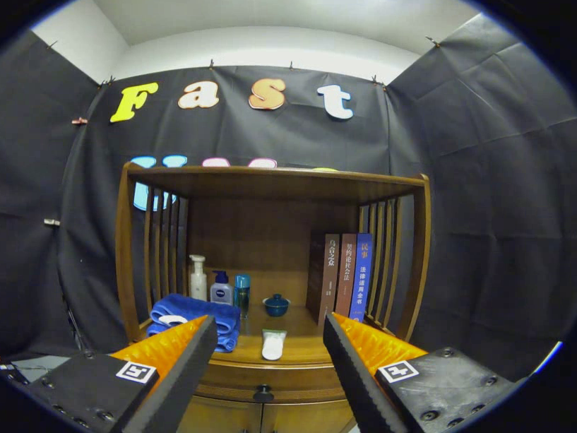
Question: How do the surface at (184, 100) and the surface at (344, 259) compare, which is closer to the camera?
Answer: surface at (344, 259)

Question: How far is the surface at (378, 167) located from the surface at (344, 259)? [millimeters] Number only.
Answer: 816

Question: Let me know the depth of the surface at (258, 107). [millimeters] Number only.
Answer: 1116

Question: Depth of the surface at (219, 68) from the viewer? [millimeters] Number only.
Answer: 1133

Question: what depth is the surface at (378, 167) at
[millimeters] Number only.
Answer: 1144

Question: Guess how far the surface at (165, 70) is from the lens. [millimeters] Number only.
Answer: 1075

